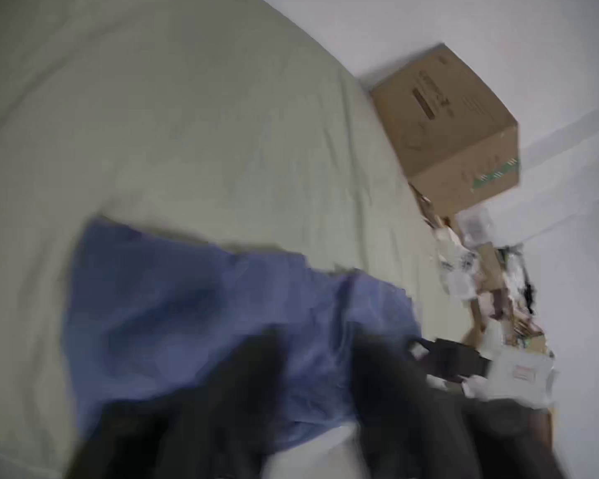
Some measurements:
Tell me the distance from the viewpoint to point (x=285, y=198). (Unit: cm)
28.0
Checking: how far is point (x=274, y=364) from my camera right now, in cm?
7.8
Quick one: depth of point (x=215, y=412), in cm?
5.2
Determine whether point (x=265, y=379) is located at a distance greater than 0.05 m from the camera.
yes
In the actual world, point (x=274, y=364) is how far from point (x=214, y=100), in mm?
294
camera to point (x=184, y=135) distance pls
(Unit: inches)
8.1
